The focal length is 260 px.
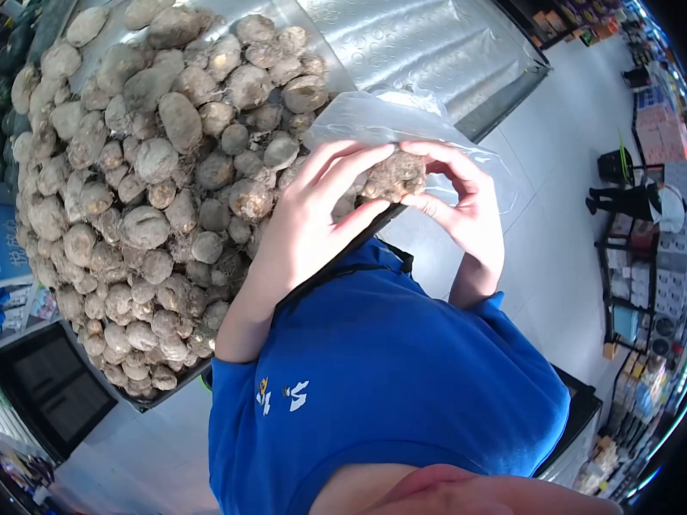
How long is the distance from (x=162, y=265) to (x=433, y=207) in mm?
341

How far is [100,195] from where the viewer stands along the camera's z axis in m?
0.234

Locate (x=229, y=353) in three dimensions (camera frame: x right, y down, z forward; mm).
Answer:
(-136, 119, 283)

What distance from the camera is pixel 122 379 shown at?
37.8 cm

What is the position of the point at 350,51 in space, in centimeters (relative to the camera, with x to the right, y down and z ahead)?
(2.0, -34.6, 34.6)

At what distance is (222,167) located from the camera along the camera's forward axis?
317 mm

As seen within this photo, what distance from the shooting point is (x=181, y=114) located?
8.82 inches

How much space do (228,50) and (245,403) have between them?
16.92 inches

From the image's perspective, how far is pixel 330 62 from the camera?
0.296 meters

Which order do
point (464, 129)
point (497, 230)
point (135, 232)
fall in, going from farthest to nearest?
point (464, 129) > point (135, 232) > point (497, 230)

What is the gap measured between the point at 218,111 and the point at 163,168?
10.2 centimetres

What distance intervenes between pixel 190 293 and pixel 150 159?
0.194 meters

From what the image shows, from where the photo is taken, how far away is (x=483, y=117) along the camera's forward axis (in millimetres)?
489

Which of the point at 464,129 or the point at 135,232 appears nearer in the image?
the point at 135,232

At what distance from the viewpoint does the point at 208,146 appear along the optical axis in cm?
30.3

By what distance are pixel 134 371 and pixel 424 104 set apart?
75.2 cm

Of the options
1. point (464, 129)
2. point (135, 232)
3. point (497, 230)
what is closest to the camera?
point (497, 230)

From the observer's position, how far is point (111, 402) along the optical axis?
1.318 metres

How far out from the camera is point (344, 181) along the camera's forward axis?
0.177 m

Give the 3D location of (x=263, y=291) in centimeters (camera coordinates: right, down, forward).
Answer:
(-6.7, 2.9, 21.3)

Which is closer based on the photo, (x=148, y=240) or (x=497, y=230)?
(x=497, y=230)

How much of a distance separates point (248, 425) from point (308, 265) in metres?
0.179

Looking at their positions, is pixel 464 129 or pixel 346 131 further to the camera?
pixel 464 129
